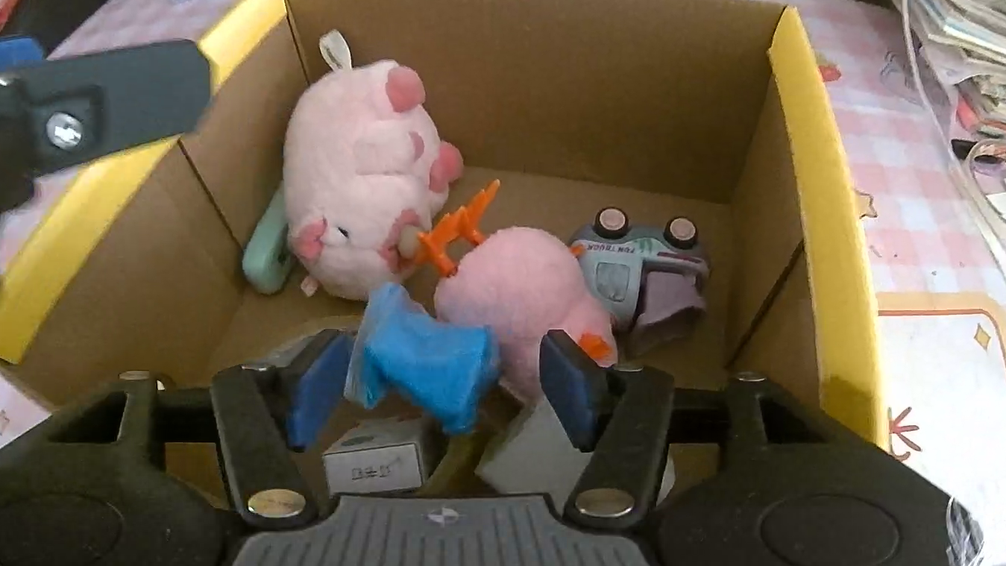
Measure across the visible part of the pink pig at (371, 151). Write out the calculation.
Physical span ≈ 9.4 cm
Edge pixels: (305, 266), (417, 73)
Span in the image = sqrt((417 - 305)^2 + (266 - 73)^2) = 223 px
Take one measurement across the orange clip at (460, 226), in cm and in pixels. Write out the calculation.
Physical span ≈ 4.0 cm
Edge pixels: (428, 262), (500, 183)
Span in the image = sqrt((500 - 428)^2 + (262 - 183)^2) = 107 px
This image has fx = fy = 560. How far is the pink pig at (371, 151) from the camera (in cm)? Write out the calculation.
Distance = focal length * physical span / span in the image = 560 * 9.4 / 223 = 23.6 cm
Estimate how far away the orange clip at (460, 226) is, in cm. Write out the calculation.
Distance = focal length * physical span / span in the image = 560 * 4.0 / 107 = 20.9 cm
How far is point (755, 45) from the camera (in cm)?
19.1
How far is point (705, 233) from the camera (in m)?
0.25
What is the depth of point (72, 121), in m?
0.08
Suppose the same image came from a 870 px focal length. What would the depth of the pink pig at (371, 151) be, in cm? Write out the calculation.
Distance = focal length * physical span / span in the image = 870 * 9.4 / 223 = 36.7 cm
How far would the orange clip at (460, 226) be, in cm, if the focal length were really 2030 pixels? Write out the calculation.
Distance = focal length * physical span / span in the image = 2030 * 4.0 / 107 = 75.9 cm
